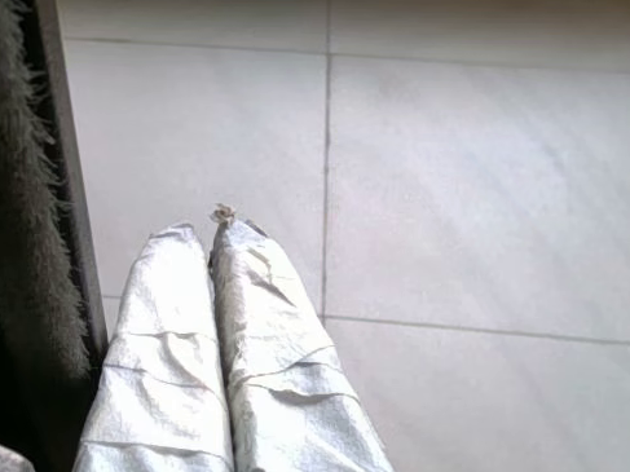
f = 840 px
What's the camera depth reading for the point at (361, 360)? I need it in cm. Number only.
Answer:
131
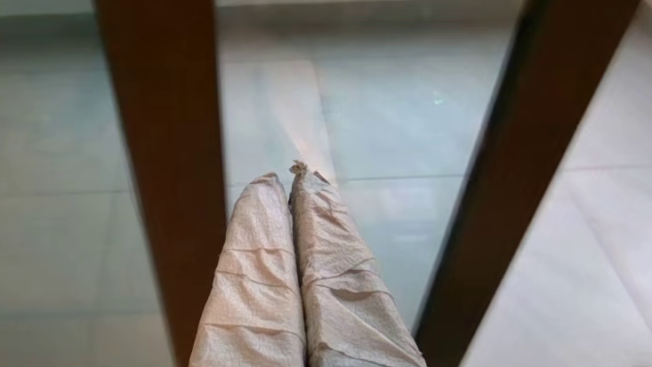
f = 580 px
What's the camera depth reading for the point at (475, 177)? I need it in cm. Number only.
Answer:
67
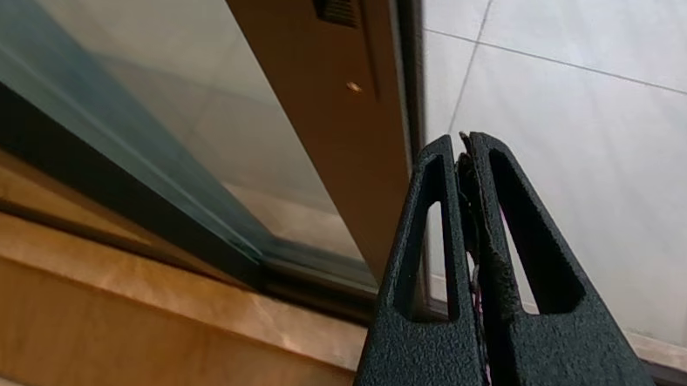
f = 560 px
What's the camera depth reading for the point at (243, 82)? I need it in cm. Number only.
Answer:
141
